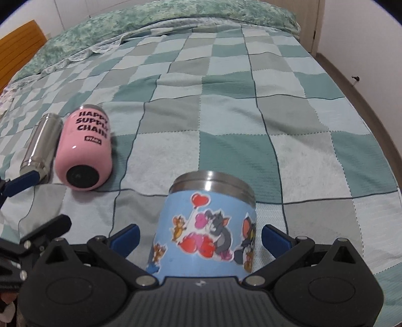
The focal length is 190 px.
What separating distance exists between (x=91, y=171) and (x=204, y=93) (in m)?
0.228

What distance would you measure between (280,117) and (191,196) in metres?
0.206

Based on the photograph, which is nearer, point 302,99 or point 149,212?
point 149,212

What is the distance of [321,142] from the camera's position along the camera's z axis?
0.222 m

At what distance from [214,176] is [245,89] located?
0.794 feet

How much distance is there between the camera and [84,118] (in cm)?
20.3

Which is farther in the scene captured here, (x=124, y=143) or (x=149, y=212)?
(x=124, y=143)

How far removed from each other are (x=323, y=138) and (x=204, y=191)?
20.7cm

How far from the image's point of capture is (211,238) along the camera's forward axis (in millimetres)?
110

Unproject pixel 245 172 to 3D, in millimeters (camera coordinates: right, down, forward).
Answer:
(50, -10, 218)

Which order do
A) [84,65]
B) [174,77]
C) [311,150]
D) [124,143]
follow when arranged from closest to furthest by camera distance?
[311,150], [124,143], [174,77], [84,65]

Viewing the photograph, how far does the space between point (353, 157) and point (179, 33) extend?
0.721m

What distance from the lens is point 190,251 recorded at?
0.106 meters

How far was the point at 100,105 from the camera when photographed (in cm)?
32.3

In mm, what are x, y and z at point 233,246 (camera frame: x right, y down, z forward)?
(19, 41, 111)

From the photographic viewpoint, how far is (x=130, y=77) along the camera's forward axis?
1.270 feet

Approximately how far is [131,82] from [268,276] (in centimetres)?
44.8

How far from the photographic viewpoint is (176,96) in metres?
0.311

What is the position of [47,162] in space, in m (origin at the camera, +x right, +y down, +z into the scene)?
(-0.265, -0.031, 0.235)

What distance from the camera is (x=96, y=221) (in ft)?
0.653

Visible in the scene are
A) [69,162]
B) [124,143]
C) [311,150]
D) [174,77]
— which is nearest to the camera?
[69,162]

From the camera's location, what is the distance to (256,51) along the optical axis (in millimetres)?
397

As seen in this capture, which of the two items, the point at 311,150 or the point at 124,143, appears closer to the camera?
the point at 311,150
